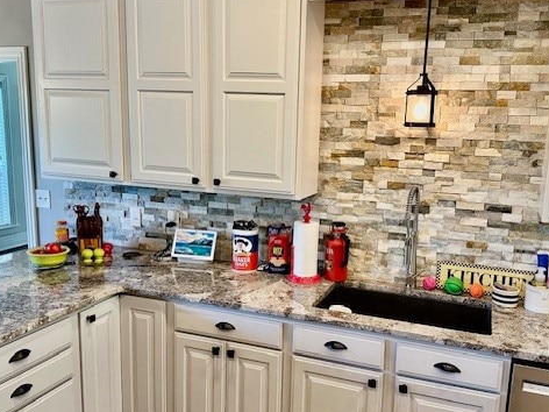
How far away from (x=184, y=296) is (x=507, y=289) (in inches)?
57.9

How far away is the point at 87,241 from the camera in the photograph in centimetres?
293

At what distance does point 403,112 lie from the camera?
2.51m

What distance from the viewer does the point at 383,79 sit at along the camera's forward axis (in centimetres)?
252

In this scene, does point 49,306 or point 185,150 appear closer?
point 49,306

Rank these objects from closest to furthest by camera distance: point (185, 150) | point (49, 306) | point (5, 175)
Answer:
point (49, 306) → point (185, 150) → point (5, 175)

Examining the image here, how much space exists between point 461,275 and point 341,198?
71 cm

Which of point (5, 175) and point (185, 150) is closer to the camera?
point (185, 150)

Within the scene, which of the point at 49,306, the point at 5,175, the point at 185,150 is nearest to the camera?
the point at 49,306

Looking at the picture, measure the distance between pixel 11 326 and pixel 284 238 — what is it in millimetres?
1285

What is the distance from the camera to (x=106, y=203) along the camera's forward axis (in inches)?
128

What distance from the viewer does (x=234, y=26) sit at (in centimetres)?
243

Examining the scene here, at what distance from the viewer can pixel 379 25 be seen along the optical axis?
249cm

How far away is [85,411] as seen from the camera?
2418mm

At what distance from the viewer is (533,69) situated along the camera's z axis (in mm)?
2249

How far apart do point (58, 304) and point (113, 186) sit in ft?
3.54

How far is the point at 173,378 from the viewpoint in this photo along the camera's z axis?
8.23ft

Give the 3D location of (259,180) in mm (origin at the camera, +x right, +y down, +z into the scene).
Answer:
(-69, -122, 2524)

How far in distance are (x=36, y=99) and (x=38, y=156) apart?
0.36 meters

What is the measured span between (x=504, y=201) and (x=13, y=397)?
225cm

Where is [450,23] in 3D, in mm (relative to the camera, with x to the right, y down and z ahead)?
(818, -845, 2358)

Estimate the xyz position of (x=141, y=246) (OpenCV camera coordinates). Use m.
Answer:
(-0.81, 0.24, 3.19)

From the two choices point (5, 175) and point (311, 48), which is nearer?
point (311, 48)
